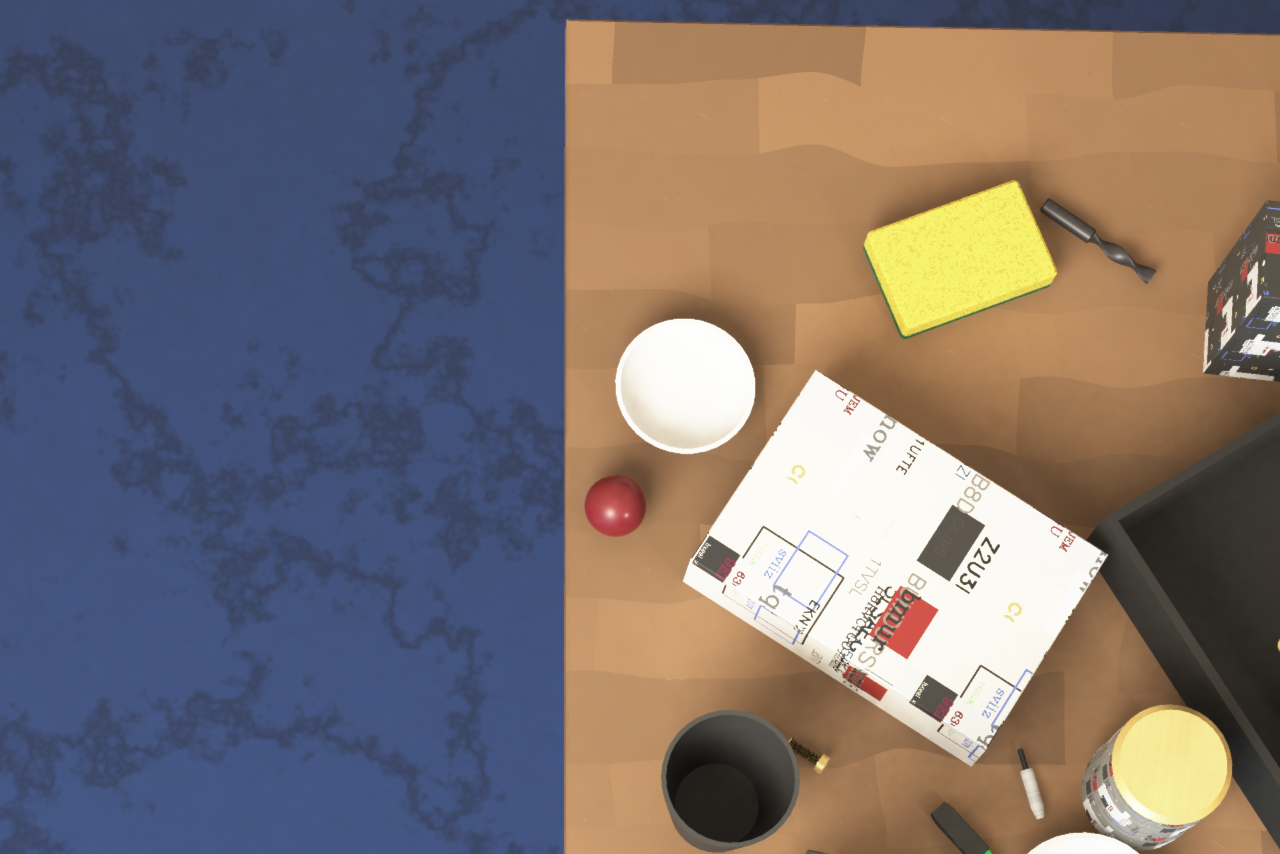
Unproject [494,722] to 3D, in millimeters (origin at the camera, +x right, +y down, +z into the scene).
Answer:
(-127, 258, 3155)

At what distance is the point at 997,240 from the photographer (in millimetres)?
2368

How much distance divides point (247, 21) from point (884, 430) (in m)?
1.20

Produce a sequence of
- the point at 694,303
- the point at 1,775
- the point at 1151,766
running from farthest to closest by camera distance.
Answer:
the point at 1,775 > the point at 694,303 > the point at 1151,766

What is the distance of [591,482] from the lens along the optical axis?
2.33 meters

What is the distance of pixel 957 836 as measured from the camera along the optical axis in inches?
89.79

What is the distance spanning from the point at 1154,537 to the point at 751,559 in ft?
0.91

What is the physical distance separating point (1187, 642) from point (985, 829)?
176 mm

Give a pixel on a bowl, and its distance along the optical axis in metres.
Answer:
(685, 386), 2.352 metres

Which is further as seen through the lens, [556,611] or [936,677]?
[556,611]

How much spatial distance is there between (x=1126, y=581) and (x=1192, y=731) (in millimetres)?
132

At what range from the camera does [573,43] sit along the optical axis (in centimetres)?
241.4

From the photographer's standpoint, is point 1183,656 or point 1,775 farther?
point 1,775

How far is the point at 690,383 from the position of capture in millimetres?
2353

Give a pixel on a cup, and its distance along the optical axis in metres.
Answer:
(729,780), 2.285 metres

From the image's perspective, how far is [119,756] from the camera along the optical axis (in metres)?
3.12

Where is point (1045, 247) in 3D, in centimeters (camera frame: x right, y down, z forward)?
(26.5, -11.7, 237.0)

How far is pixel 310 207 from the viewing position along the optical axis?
326.9cm

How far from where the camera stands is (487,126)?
3.30 meters
